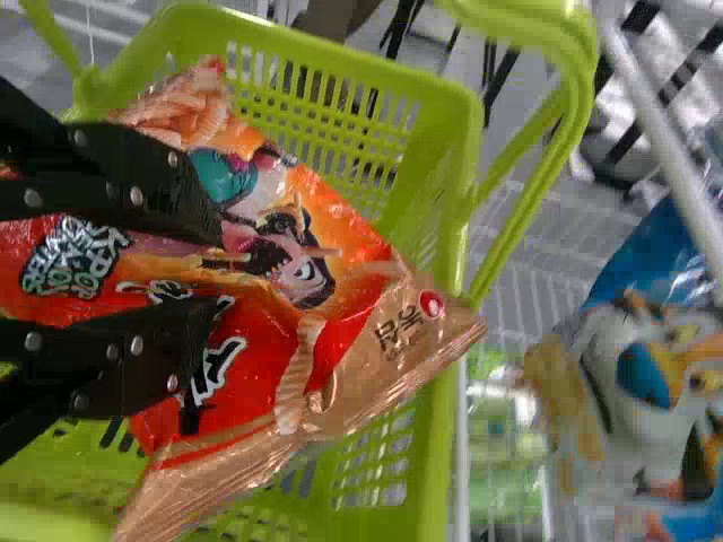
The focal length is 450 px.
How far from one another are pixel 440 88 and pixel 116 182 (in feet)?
0.82

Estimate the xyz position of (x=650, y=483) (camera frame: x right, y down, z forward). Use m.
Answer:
(0.206, 0.157, 0.320)

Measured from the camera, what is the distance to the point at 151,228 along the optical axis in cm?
14.7

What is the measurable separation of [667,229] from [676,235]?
13mm

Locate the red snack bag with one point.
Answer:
[260,367]

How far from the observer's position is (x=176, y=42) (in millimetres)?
319

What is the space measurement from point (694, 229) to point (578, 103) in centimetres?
9.2

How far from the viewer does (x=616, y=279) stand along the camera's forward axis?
15.98 inches

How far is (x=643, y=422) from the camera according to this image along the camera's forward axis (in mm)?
330

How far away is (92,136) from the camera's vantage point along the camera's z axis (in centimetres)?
11.4

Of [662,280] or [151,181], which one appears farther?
[662,280]

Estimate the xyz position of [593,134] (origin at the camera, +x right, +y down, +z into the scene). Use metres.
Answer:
(1.109, -0.655, 2.161)

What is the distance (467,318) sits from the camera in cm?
20.1

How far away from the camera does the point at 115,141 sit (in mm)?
121

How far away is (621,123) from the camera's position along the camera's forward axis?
2.31 m

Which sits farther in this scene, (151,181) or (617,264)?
(617,264)

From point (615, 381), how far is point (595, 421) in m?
0.04

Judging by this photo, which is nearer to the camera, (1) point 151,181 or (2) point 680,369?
(1) point 151,181

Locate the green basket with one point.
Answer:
(458, 198)
